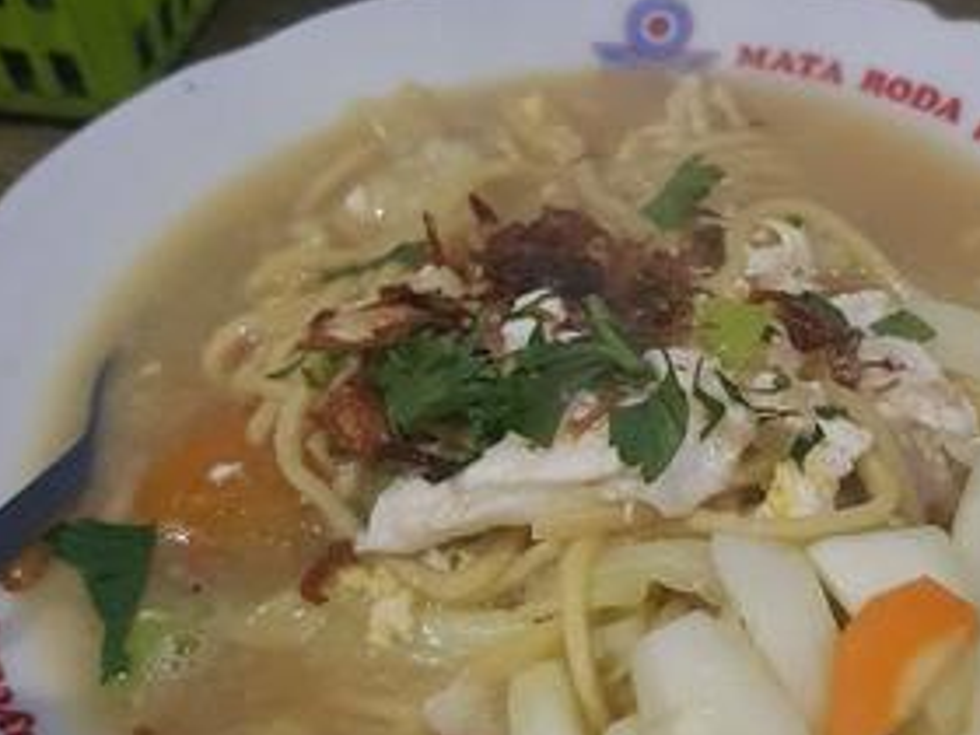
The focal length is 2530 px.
**Which of the green herb garnish located at column 502, row 383 and the carrot slice located at column 890, row 663 is at the front, depth-wise?**
The carrot slice.

